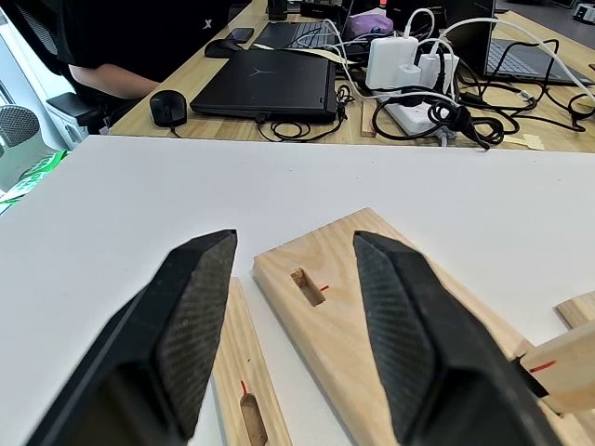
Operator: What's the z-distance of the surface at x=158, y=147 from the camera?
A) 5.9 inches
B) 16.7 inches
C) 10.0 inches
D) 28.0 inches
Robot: B
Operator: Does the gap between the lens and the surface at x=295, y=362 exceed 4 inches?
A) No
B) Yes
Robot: B
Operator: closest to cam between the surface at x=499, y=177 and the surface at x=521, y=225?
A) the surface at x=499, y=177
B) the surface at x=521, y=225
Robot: B
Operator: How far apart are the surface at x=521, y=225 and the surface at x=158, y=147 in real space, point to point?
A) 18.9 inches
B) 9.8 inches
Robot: A
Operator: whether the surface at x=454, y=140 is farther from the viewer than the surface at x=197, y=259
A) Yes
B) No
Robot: A
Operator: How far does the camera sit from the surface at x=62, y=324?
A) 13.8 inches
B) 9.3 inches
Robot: B
